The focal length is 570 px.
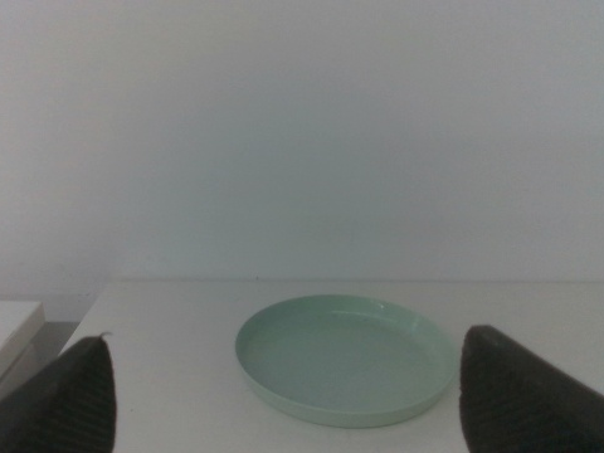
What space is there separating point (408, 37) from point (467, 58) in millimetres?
65

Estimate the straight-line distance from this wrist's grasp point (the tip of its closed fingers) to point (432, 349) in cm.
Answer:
42.5

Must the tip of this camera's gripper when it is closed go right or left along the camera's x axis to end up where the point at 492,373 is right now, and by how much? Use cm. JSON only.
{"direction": "right", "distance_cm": 3.7}

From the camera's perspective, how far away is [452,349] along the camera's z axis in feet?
1.643

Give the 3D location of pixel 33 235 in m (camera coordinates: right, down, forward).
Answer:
(-0.307, 0.011, 0.638)

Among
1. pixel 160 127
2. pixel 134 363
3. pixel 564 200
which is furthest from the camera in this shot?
pixel 564 200

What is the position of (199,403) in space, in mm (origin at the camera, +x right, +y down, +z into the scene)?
(-81, 140, 447)

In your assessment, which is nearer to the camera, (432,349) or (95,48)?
(432,349)

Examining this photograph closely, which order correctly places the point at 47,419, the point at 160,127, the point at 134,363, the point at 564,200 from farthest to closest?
the point at 564,200 → the point at 160,127 → the point at 134,363 → the point at 47,419

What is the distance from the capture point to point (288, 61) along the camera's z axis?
585 millimetres

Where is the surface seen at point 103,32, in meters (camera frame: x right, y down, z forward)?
(-0.200, -0.197, 0.568)

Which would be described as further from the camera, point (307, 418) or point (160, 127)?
point (160, 127)

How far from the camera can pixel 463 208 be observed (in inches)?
25.40

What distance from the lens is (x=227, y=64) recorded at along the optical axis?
1.914 feet

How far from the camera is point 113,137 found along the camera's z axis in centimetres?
60.4

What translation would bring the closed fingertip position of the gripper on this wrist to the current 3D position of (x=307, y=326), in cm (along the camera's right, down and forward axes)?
(0.8, 6.6, 43.6)

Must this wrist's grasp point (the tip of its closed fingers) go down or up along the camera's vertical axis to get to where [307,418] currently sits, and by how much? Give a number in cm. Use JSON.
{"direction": "down", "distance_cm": 11.0}

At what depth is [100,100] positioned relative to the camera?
59.0 cm

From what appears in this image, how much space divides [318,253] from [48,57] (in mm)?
356

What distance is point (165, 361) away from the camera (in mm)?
501

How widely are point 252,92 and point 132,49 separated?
0.129 metres

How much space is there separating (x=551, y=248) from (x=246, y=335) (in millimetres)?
371

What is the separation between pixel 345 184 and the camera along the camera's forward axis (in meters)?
0.630

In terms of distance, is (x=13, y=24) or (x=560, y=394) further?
(x=13, y=24)

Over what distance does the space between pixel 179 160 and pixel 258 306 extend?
0.180m

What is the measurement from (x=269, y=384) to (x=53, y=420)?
1.279ft

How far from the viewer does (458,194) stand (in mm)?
639
